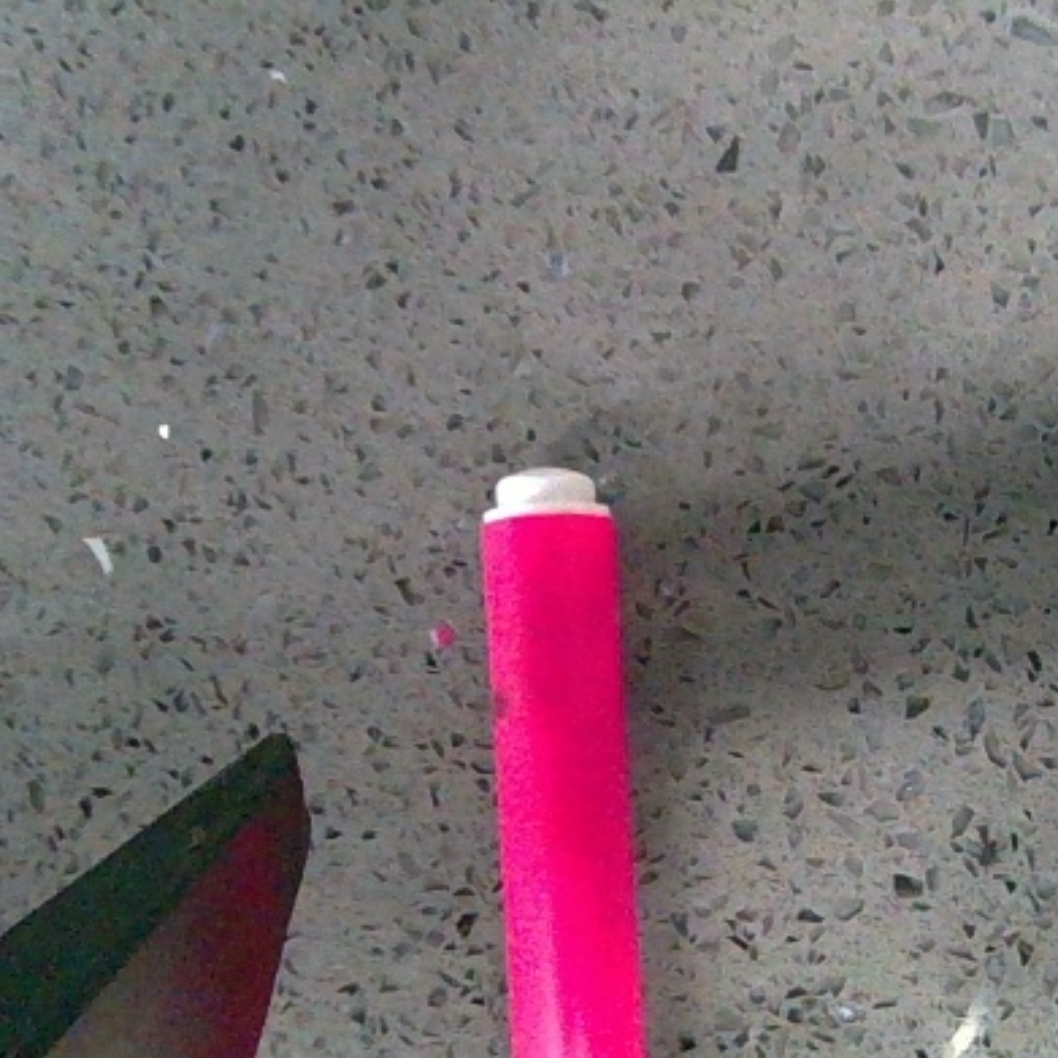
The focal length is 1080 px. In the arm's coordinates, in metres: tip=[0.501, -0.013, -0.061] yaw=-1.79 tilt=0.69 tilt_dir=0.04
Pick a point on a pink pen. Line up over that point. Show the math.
Pink pen: at (550, 566)
Spot straight below the gripper: (751, 755)
Gap right in the image ≈ -0.020 m
Gap up in the image ≈ 0.021 m
Image right, in the arm's axes = (cos(yaw), sin(yaw)) = (cos(-1.79), sin(-1.79)) = (-0.217, -0.976)
Image up, in the arm's axes = (-sin(yaw), cos(yaw)) = (0.976, -0.217)
Move = gap right × image right + gap up × image up = -0.020 × (-0.217, -0.976) + 0.021 × (0.976, -0.217) = (0.025, 0.015) m
Target = tip + move = (0.501, -0.013) + (0.025, 0.015) = (0.526, 0.002) m
Distance to move = √(0.025² + 0.015²) = 0.029 m
Lined up before the move (within 0.02 m)? 0.029 ≥ 0.02, so no
